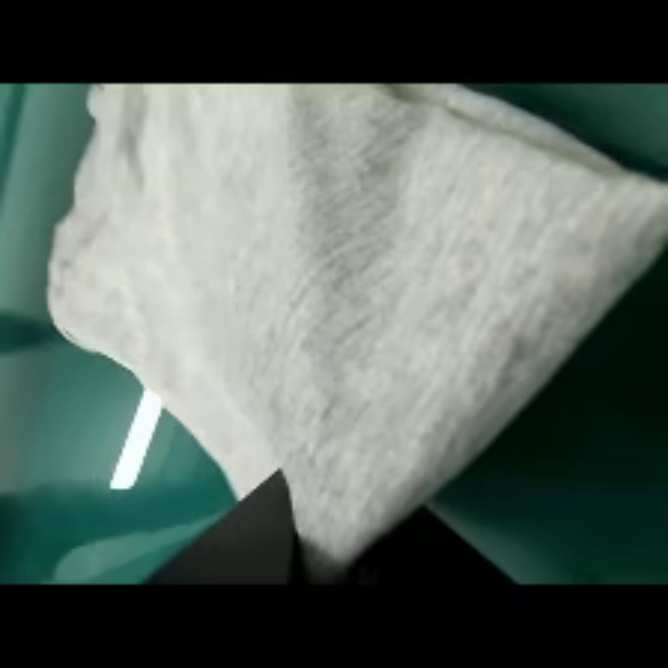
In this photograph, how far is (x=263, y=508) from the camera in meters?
0.136

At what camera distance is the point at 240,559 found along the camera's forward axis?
0.111m

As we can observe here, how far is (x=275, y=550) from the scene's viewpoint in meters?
0.121
